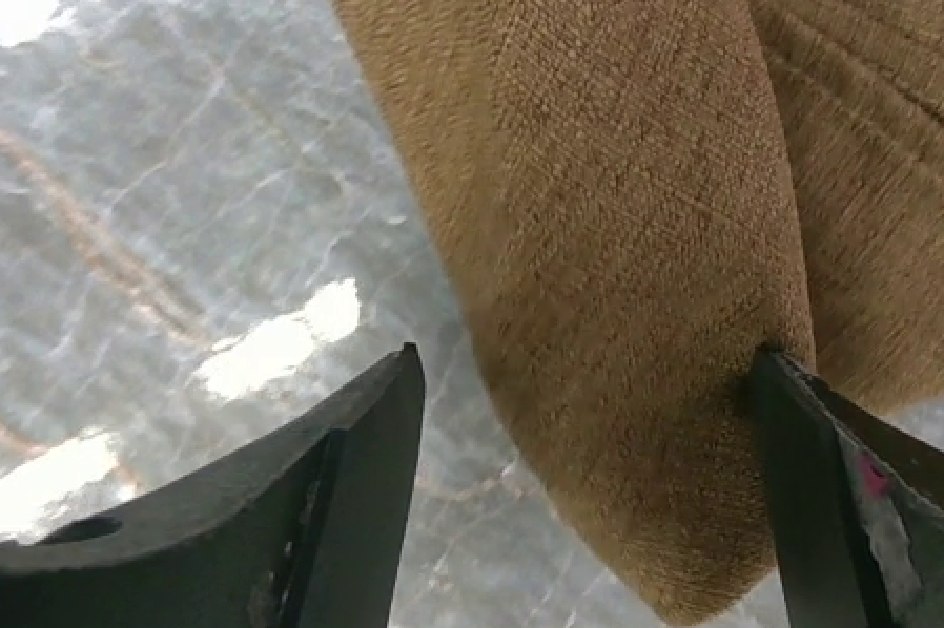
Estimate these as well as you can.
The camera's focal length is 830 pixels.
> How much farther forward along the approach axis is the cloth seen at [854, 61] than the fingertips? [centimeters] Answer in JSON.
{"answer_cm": 4.1}
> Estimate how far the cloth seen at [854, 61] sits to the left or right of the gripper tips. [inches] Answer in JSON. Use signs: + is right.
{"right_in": 1.9}
